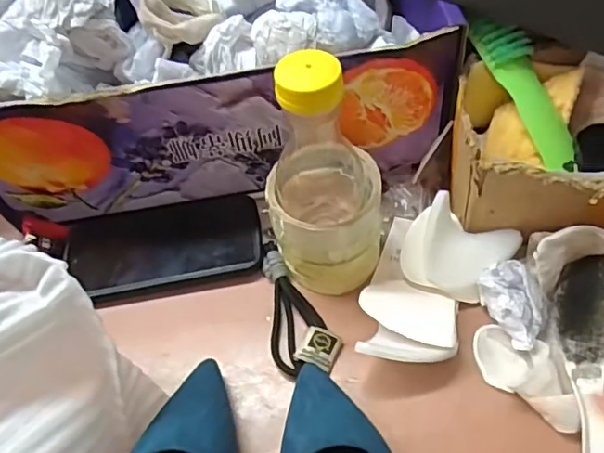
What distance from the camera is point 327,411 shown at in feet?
1.177

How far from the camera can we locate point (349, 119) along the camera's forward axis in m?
0.461

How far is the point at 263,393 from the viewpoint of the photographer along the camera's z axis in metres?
0.414

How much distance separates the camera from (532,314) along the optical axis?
401 millimetres

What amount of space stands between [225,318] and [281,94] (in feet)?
0.662

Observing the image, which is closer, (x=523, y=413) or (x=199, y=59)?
(x=523, y=413)

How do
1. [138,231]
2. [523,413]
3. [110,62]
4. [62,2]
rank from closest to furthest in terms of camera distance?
[523,413] → [62,2] → [110,62] → [138,231]

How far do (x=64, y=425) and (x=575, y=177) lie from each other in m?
0.361

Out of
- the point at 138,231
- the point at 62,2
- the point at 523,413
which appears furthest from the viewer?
the point at 138,231

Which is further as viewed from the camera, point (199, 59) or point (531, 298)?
point (199, 59)

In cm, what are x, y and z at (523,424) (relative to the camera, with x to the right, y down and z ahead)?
(15.0, 13.4, 37.2)

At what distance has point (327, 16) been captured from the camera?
0.447 m

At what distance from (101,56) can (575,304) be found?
402 mm

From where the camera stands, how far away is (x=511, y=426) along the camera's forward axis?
373mm

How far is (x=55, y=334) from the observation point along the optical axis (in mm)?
342

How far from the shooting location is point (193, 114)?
432mm

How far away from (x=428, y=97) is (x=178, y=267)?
0.249m

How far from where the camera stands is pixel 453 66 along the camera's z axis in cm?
43.8

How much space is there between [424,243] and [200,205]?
24.8cm

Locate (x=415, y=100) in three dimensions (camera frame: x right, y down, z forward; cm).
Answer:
(9.3, -10.4, 45.9)

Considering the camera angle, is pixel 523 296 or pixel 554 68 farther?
pixel 554 68

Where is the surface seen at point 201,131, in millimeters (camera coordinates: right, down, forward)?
(-79, -75, 450)

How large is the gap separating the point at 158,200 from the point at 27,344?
0.204 m
